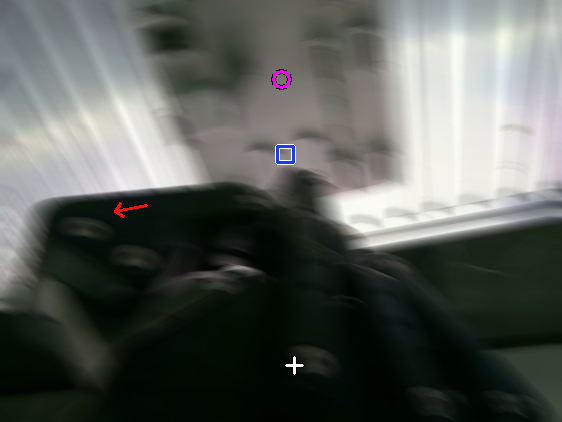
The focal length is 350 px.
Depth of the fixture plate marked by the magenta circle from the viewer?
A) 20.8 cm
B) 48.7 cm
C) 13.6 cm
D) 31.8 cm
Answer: D) 31.8 cm
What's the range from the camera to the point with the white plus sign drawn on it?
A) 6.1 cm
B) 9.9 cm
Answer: A) 6.1 cm
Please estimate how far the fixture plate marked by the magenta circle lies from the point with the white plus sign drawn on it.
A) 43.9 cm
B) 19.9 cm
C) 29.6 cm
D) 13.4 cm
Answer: C) 29.6 cm
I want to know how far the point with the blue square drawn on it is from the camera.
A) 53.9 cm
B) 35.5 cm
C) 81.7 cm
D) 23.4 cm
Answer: B) 35.5 cm
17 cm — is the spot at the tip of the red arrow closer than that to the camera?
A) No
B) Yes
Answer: B) Yes
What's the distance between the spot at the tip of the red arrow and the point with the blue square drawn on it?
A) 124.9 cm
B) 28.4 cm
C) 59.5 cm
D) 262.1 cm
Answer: B) 28.4 cm
